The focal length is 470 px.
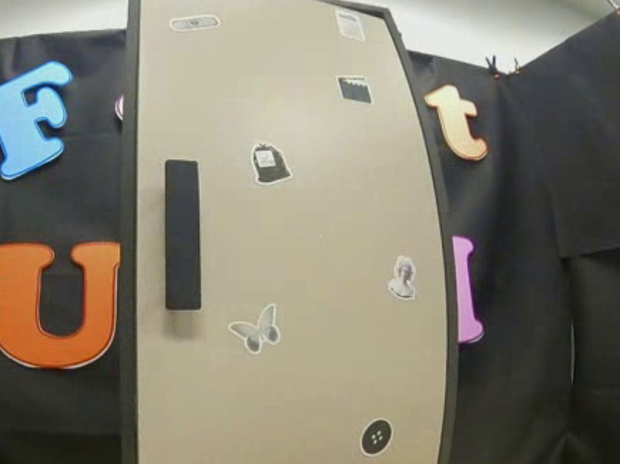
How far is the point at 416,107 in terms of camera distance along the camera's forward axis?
0.57 metres

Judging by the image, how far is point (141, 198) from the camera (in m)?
0.38

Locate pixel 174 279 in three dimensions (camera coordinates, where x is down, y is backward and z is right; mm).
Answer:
(45, -364, -112)

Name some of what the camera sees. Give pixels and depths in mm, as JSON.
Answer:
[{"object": "cabinet door", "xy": [284, 292], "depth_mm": 413}]

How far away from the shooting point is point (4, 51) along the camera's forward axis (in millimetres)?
973

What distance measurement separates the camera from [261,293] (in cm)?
40.3

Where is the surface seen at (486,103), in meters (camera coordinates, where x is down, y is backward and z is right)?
(-0.449, -1.281, 0.563)

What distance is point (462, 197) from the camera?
3.784 feet

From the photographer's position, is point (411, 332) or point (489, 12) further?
point (489, 12)

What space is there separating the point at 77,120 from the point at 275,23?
0.67 metres

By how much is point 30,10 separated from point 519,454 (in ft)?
7.34

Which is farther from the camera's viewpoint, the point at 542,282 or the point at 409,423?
the point at 542,282

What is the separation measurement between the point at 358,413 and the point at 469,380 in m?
0.72

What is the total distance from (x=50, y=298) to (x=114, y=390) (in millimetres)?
243

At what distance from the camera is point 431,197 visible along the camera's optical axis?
0.54 meters

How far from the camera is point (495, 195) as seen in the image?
1.18m

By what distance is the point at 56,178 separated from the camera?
880 mm
